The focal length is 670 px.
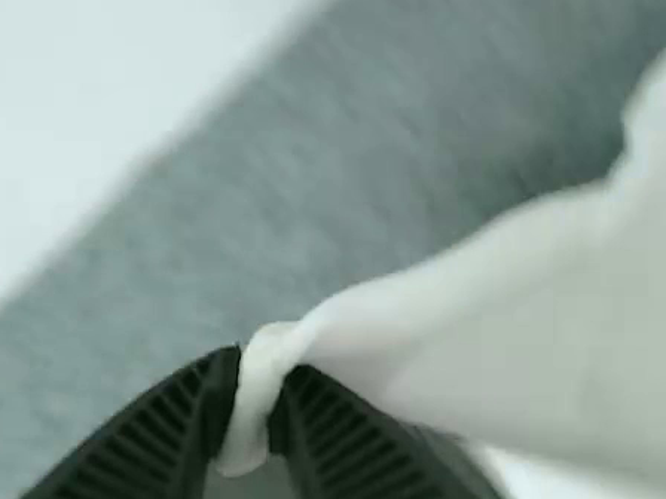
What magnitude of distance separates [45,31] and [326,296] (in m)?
0.185

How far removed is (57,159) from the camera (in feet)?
1.230

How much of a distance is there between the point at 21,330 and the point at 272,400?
1.152 ft

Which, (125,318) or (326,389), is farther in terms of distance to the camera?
(125,318)

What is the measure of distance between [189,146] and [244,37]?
70 millimetres

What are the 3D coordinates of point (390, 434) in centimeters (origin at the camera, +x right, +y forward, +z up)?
(0.9, 10.4, -2.8)

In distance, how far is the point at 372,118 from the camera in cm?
34.0

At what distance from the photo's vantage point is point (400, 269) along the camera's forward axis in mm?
314

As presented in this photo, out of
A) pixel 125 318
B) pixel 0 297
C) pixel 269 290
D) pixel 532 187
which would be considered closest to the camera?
pixel 532 187

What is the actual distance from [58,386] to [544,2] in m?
0.335

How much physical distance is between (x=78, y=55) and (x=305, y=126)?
121 millimetres

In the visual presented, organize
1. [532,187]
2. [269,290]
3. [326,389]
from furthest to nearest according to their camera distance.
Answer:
[269,290] > [532,187] > [326,389]

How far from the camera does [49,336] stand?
40.8cm

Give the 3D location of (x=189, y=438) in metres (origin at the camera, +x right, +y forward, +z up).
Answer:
(-0.022, 0.103, -0.029)

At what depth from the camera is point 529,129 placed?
11.93 inches

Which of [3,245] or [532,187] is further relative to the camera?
[3,245]

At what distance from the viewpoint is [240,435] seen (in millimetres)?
123

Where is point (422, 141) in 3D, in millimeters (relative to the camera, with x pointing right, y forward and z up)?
(43, 325, 52)

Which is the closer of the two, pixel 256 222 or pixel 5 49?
pixel 5 49

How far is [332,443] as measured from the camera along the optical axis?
0.104m

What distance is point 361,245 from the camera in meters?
0.326

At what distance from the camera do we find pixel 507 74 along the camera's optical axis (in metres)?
0.314

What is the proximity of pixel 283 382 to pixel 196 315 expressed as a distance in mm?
242
